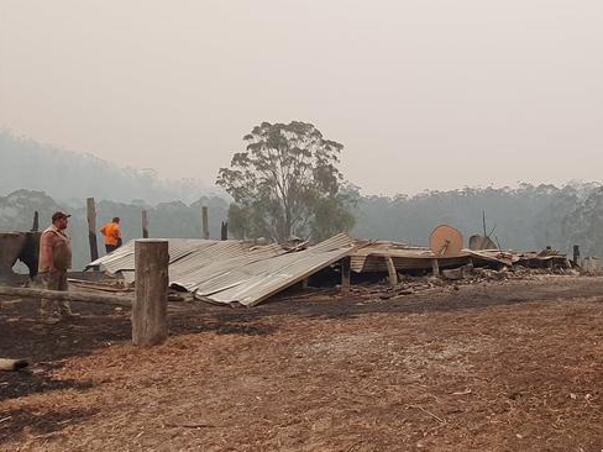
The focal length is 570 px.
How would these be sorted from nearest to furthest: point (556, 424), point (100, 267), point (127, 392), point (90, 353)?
point (556, 424) → point (127, 392) → point (90, 353) → point (100, 267)

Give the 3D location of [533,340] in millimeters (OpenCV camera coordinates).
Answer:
(2407, 1190, 6004)

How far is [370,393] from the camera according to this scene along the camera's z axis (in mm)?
4557

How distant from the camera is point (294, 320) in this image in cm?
860

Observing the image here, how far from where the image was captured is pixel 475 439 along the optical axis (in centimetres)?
351

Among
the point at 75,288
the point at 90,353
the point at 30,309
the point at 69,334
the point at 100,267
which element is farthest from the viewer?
the point at 100,267

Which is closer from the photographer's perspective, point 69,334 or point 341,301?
point 69,334

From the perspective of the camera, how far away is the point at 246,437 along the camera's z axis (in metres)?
3.83

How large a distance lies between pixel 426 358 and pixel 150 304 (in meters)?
3.29

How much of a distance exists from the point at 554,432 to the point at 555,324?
148 inches

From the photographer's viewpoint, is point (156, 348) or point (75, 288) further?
point (75, 288)

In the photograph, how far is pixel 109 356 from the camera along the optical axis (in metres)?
6.46

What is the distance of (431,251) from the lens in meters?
14.3

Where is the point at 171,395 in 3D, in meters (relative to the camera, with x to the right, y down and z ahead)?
(-1.14, 1.49, 4.91)

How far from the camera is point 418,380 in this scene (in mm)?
4788

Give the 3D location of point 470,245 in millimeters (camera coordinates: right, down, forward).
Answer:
(5872, 671, 20027)

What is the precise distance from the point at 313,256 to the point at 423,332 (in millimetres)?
6484

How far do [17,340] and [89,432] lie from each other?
4.04 metres

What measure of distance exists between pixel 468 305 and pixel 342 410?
5.73 m

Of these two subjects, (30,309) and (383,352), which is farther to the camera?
(30,309)

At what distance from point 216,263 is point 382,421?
11.6 meters

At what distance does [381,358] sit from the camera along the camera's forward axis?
5616 mm

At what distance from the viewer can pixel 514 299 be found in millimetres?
10113
